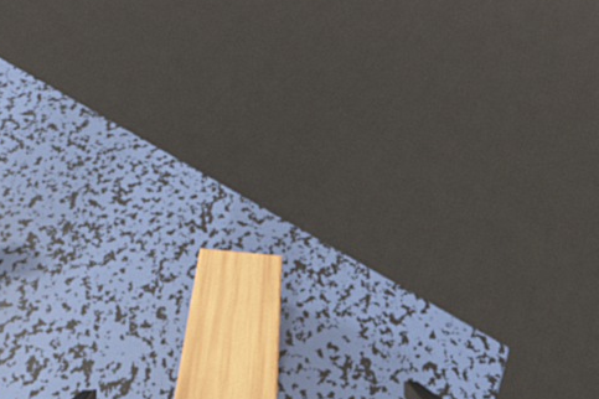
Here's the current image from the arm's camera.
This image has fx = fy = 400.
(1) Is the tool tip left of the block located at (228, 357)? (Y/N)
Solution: N
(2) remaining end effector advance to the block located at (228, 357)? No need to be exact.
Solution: Looking down the gripper's axis, the fingertips are behind the block located at (228, 357) by 0.08 meters.
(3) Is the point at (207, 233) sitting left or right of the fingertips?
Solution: Horizontally, the point at (207, 233) is offset from the gripper to the left.
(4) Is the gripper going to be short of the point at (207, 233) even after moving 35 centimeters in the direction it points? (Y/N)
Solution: N
